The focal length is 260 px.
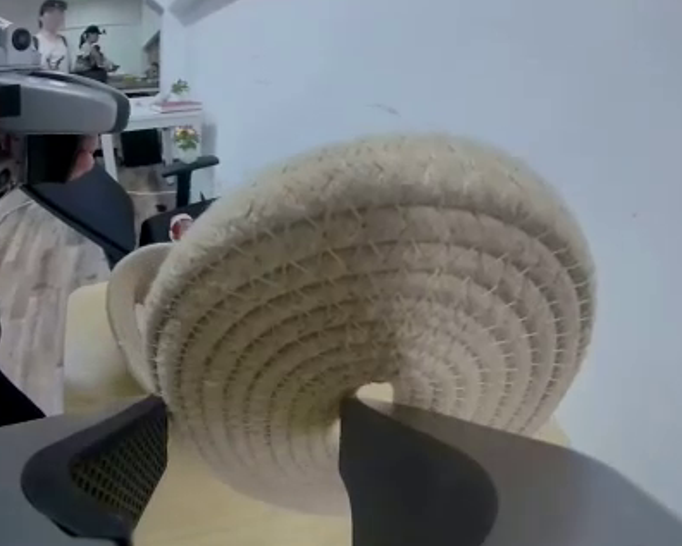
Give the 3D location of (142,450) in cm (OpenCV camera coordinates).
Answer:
(-5.8, 5.8, 5.6)

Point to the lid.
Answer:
[376, 290]

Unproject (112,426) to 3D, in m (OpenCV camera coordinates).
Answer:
(-0.058, 0.043, 0.046)

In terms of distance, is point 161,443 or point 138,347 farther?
point 138,347

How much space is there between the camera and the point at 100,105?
8.6 centimetres

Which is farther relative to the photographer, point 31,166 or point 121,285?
point 121,285

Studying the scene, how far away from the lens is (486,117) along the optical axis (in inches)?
15.06

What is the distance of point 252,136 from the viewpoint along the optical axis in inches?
35.77

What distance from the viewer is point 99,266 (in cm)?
108.4

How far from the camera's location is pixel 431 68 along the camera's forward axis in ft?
1.35

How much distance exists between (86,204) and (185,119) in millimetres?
771

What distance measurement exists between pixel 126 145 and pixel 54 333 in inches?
66.77

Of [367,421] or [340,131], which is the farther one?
[340,131]

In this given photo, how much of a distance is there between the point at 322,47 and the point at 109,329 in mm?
773

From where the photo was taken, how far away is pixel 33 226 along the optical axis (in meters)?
1.02

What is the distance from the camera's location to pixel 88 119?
84 millimetres

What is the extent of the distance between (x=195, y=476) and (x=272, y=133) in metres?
0.93

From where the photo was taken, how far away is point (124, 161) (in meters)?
1.64
